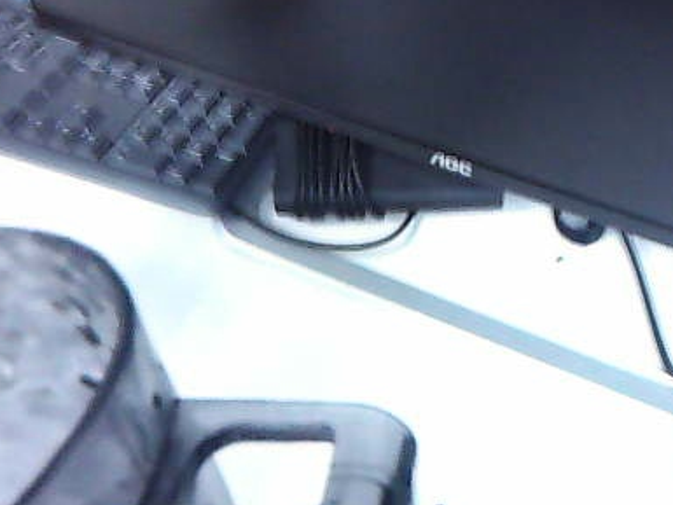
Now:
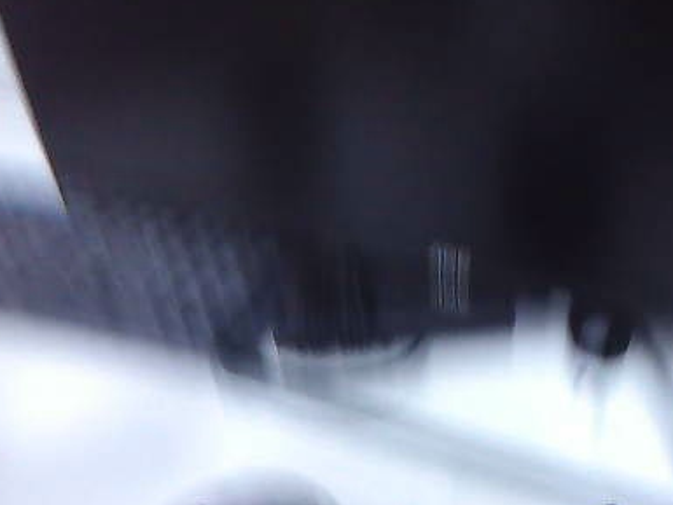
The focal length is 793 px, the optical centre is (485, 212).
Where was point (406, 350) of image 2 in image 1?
[400, 224]
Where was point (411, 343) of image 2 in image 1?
[404, 218]
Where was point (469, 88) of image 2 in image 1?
[494, 25]
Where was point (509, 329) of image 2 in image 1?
[497, 210]
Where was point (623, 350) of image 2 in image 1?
[599, 237]
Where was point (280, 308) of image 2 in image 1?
[279, 167]
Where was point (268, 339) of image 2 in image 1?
[267, 198]
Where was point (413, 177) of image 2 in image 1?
[425, 91]
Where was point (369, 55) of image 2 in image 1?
out of view
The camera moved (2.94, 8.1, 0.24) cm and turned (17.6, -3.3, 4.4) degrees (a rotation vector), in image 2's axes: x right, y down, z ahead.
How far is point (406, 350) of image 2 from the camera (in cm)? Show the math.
Match in image 1: (400, 224)
Lens distortion: small
With the camera's turn undone = (400, 224) rotated by (-17.6, 3.3, -4.4) degrees = (454, 481)
Disparity in y = 481 - 350 = 131 px
Pixels from centre = 481 - 212 = 269 px
Depth = (focal length * move down - pixels from centre * move ahead) / disparity = (793 * 8.1 - 269 * 0.24) / 131 = (6423.3 - 64.56) / 131 = 6358.74 / 131 = 48.5 cm
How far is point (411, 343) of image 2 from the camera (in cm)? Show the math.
Match in image 1: (404, 218)
Lens distortion: small
With the camera's turn undone = (404, 218) rotated by (-17.6, 3.3, -4.4) degrees = (458, 474)
Disparity in y = 474 - 343 = 131 px
Pixels from centre = 474 - 212 = 262 px
Depth = (focal length * move down - pixels from centre * move ahead) / disparity = (793 * 8.1 - 262 * 0.24) / 131 = (6423.3 - 62.88) / 131 = 6360.42 / 131 = 48.6 cm
